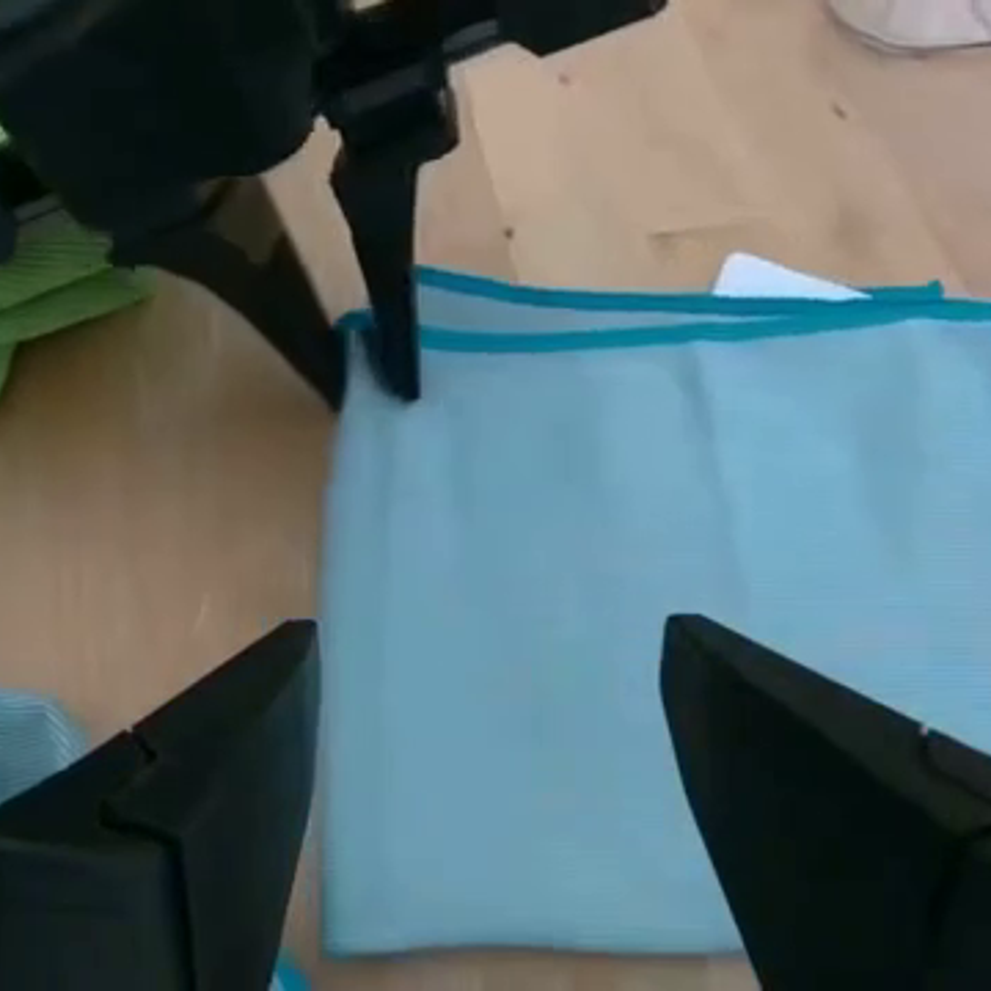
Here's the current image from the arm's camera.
<question>In this picture, the white tag at pixel (791,276) is left of the gripper or right?</question>
<answer>Right</answer>
<question>As seen by the hand camera, should the hand move up or down to line up on the white tag at pixel (791,276)?</question>
<answer>Up</answer>
<question>10 in forward along the gripper axis — would that still leave it short of the white tag at pixel (791,276)?</question>
<answer>No</answer>
